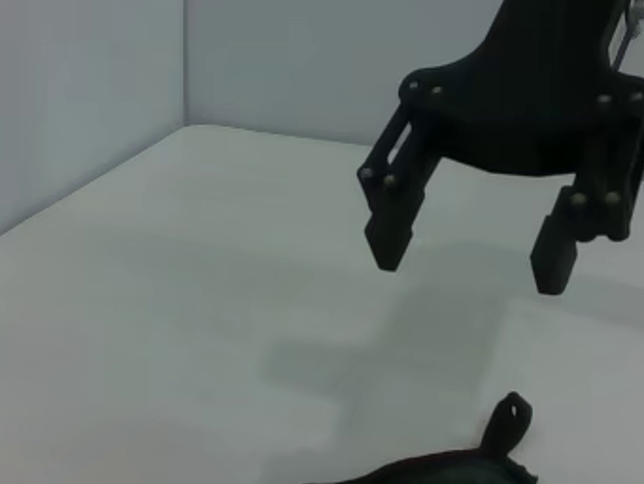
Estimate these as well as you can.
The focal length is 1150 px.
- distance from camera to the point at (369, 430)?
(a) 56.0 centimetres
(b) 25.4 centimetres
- a
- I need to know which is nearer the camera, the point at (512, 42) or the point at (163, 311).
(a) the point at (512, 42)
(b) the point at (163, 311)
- a
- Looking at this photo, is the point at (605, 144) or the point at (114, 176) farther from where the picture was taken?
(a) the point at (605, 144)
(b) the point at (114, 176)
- b
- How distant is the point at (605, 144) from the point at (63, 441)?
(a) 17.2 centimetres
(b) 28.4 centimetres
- b
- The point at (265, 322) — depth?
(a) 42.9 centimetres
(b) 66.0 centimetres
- b
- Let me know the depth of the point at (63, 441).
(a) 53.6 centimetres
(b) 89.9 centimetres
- a
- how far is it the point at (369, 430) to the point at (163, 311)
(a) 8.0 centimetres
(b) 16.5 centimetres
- b
